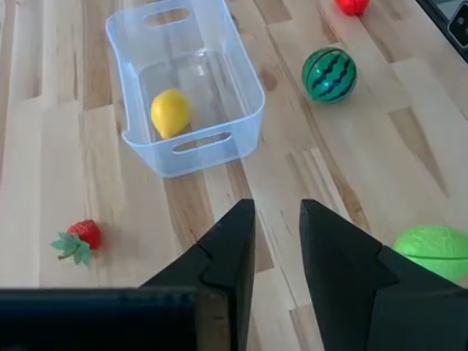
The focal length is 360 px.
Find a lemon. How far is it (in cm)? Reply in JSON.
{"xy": [171, 102], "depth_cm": 39.3}
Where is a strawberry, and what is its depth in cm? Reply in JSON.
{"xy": [80, 241], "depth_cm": 33.1}
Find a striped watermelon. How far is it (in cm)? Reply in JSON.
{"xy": [330, 67], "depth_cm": 39.4}
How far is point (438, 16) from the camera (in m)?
0.494
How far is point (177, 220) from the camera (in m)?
0.369
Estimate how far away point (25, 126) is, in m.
0.438
